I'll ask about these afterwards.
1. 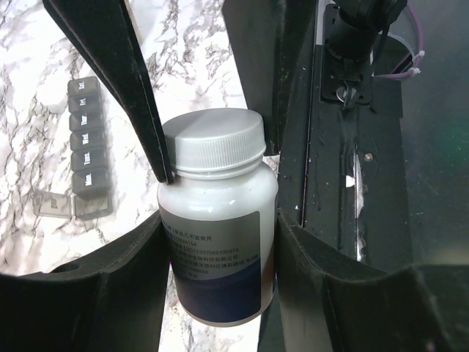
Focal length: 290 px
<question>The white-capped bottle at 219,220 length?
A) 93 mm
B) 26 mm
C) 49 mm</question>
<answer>A) 93 mm</answer>
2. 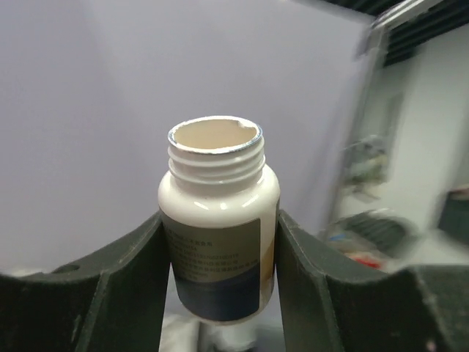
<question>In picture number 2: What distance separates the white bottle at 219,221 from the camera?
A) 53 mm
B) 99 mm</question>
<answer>B) 99 mm</answer>
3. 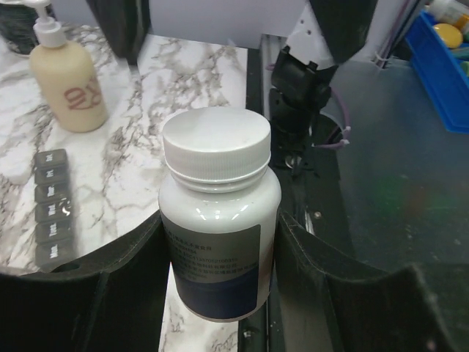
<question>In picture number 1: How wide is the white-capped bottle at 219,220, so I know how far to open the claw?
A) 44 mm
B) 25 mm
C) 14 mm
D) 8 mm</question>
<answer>A) 44 mm</answer>
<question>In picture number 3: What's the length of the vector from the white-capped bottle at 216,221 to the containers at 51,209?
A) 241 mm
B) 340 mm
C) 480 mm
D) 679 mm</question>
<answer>B) 340 mm</answer>
